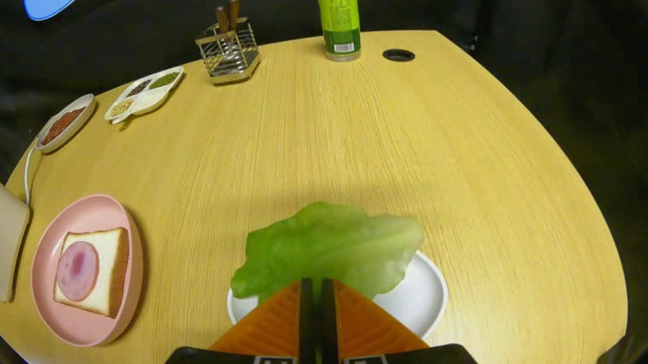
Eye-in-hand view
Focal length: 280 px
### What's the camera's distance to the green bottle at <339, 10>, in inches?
~13.7in

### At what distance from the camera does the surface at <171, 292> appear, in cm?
~20.1cm

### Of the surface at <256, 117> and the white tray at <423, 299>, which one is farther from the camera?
the surface at <256, 117>

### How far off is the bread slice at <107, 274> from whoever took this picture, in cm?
~18.6cm

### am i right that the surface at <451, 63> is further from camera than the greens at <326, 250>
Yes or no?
yes

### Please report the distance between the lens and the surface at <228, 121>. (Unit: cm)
~35.4cm

